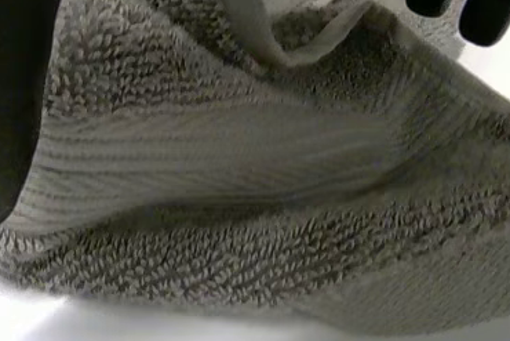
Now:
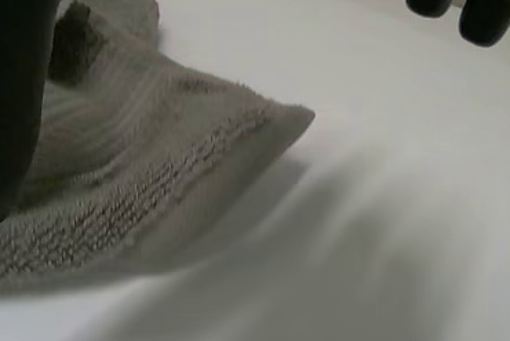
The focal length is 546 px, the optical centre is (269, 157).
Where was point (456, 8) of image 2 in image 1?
out of view
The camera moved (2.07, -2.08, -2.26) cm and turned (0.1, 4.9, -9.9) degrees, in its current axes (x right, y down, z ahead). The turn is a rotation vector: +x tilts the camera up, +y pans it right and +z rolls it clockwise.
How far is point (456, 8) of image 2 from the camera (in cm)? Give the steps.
Same point in image 1: out of view, so can't triangulate
Depth ≈ 64.8 cm
